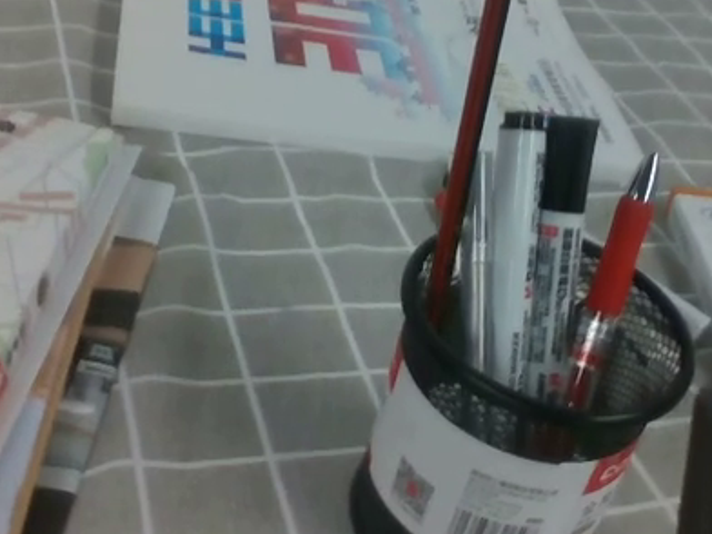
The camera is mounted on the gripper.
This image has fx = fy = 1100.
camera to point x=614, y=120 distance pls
62.5 cm
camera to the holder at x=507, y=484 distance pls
31.8 cm
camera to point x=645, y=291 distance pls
34.2 cm
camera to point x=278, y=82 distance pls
58.0 cm
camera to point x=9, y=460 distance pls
35.0 cm
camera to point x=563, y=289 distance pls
31.6 cm
